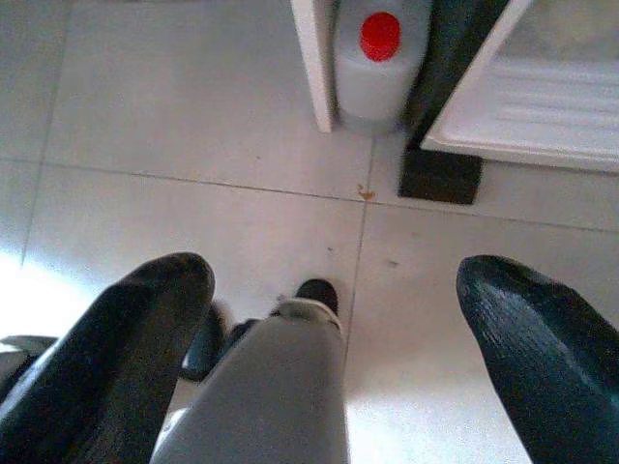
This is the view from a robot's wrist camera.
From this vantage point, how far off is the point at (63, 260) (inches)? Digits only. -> 26.0
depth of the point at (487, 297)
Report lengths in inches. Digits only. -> 3.3
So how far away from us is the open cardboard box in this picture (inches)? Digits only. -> Not in frame.
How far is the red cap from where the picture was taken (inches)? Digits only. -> 16.3
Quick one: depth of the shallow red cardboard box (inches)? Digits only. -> No shallow red cardboard box in view.
